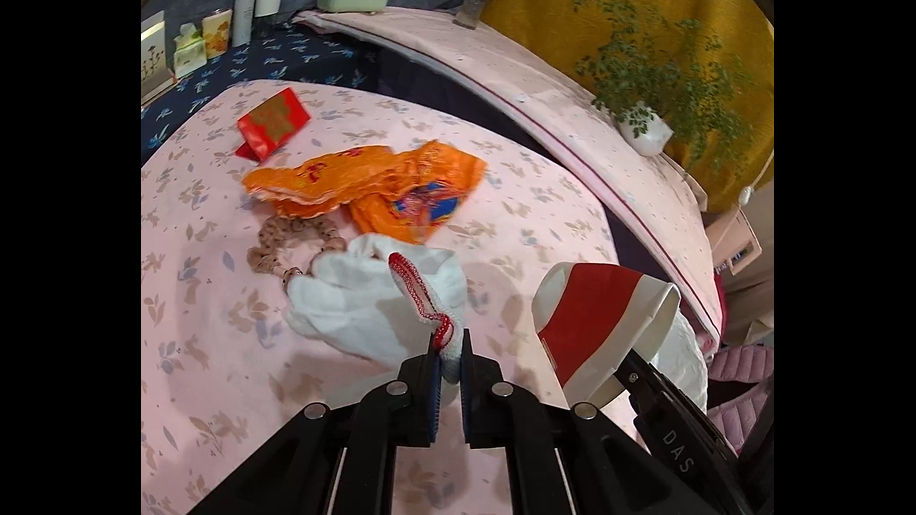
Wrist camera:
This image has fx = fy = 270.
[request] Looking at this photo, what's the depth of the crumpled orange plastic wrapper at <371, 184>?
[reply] roughly 19cm
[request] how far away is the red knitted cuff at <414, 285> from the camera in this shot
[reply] roughly 11cm
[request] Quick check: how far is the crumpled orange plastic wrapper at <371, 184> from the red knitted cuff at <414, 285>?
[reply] roughly 12cm
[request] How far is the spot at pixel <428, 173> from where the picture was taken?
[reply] roughly 25cm
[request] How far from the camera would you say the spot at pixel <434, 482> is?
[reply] roughly 13cm
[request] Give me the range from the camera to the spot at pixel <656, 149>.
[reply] roughly 58cm
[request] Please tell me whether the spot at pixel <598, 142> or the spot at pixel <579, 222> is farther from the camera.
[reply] the spot at pixel <598, 142>
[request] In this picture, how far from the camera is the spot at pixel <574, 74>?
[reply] roughly 80cm
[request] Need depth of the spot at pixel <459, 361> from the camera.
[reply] roughly 10cm
